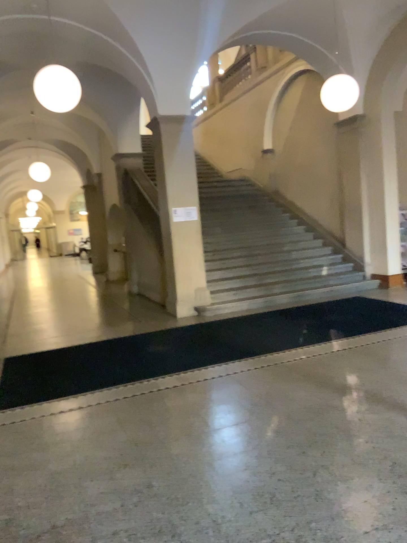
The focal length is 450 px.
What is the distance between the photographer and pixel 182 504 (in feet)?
8.33

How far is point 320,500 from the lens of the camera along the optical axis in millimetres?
2461

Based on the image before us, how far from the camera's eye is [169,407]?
12.7 ft

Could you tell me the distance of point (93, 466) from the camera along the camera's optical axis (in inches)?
118

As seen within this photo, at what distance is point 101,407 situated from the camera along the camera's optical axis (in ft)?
13.1

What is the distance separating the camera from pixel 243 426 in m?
3.40

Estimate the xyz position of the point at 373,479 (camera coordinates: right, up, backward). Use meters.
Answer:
(0.98, -1.23, -2.61)

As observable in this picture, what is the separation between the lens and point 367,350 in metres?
4.88

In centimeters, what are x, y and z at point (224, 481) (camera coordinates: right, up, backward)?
(13, -129, -271)

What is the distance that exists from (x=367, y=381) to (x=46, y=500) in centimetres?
278

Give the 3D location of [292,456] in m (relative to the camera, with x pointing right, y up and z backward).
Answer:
(0.58, -1.23, -2.92)

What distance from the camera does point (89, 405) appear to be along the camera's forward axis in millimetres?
4059

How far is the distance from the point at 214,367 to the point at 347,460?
85.3 inches

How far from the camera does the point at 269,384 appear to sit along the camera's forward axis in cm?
423
